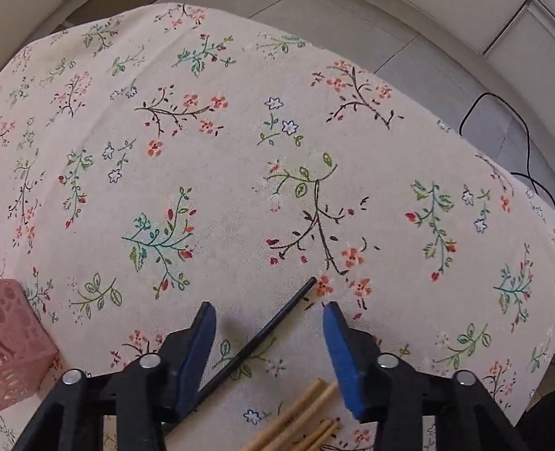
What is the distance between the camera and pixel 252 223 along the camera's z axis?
0.134 metres

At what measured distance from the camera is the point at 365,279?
0.422 ft

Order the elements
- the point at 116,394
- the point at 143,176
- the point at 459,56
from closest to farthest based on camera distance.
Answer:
the point at 116,394, the point at 143,176, the point at 459,56

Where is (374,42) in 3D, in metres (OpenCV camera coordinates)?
(0.208, -0.394, 0.464)

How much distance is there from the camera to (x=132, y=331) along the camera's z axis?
12.4 centimetres

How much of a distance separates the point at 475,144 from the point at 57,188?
2.040ft

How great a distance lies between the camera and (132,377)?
0.065 meters

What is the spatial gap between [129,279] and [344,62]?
0.182 metres

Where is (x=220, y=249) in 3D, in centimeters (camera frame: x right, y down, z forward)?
(-2.8, 1.1, 13.2)

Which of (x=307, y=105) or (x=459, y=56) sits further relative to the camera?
(x=459, y=56)

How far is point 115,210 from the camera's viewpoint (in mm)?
135

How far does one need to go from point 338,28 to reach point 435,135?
499 mm

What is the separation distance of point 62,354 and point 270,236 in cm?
15.5

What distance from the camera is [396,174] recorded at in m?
0.138

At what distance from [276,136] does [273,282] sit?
0.249 ft

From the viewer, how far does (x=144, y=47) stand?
0.157 metres

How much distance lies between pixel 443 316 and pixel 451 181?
78 mm

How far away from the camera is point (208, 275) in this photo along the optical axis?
0.424ft

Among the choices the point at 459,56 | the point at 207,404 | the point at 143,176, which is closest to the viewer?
the point at 207,404

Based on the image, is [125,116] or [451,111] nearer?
[125,116]

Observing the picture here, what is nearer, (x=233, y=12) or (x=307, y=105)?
(x=307, y=105)

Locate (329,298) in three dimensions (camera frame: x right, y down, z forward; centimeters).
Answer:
(2.5, 3.5, 12.7)

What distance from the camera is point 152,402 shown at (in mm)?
58
